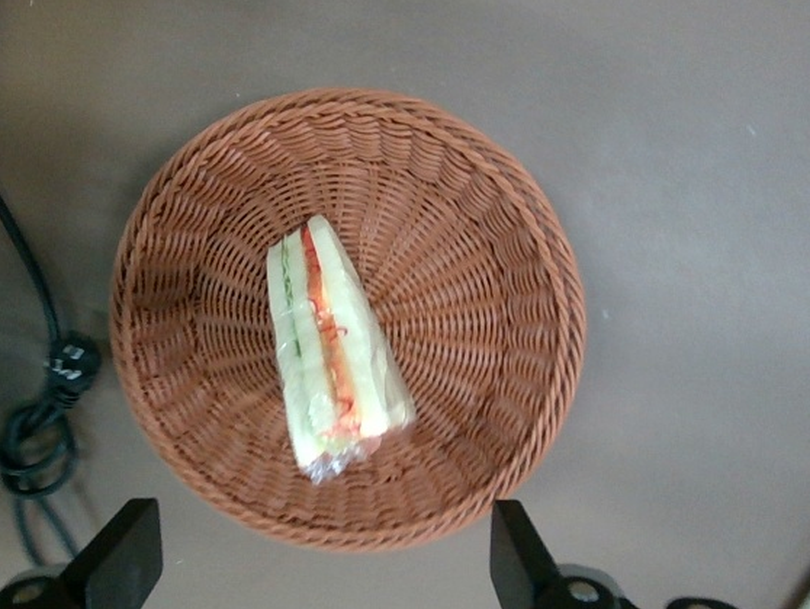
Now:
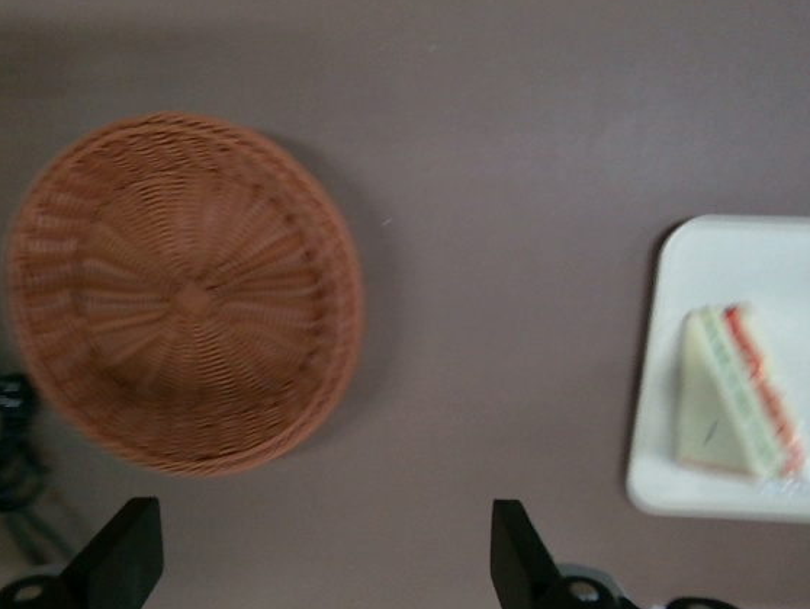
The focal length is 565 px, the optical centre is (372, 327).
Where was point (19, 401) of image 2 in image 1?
[78, 373]
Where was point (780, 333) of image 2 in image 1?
out of view
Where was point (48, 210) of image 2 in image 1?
[213, 165]
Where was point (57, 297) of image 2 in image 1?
[177, 270]
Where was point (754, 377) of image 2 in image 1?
out of view
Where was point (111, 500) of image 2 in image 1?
hidden
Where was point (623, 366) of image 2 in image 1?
[807, 566]
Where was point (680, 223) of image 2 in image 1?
out of view
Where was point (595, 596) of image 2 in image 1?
on the gripper
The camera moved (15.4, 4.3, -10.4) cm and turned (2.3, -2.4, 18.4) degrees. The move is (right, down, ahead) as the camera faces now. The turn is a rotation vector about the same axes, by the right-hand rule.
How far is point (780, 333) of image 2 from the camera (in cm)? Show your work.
Same point in image 1: out of view, so can't triangulate
Estimated depth: about 47.8 cm
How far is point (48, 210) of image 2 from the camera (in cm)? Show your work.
Same point in image 1: (213, 165)
Lens distortion: small
Without the rotation = (213, 165) rotated by (-2.3, 2.4, -18.4) degrees = (201, 244)
Shift in x = 201 - 48 = 153 px
Pixels from centre = 201 - 372 = -171 px
Depth = (focal length * move right - pixels from centre * move ahead) / shift = (565 * 15.4 - (-171) * (-10.4)) / 153 = (8701 - 1778.4) / 153 = 6922.6 / 153 = 45.2 cm
